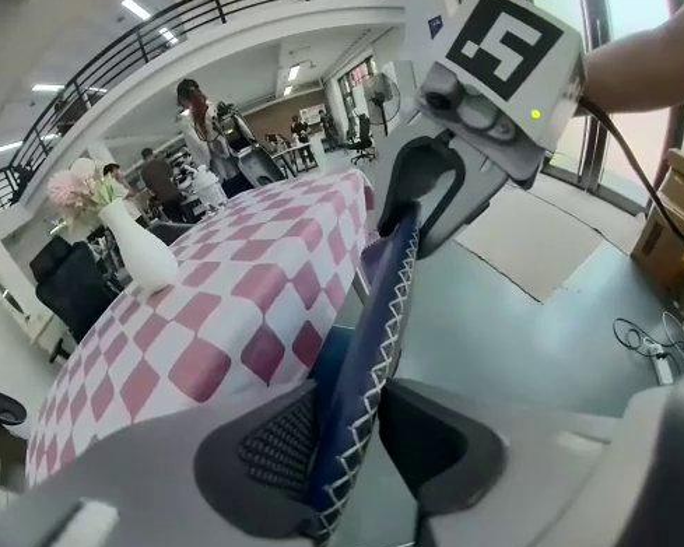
1. From the point at (493, 253), how far is the point at (421, 228), in mm? Digits only.
1341
2. Give an estimate of the distance between the point at (304, 294) and the point at (235, 363). Answer in mm. Digits only.
165
3. Which one is more distant from the lens: the point at (165, 321) or the point at (200, 234)?
point at (200, 234)
4. Estimate the camera's range to the point at (421, 228). Answer in mm. Digits only.
163
5. Tell me how much more distant the point at (493, 253) is than the point at (235, 363). Answer in mm. Digits only.
925
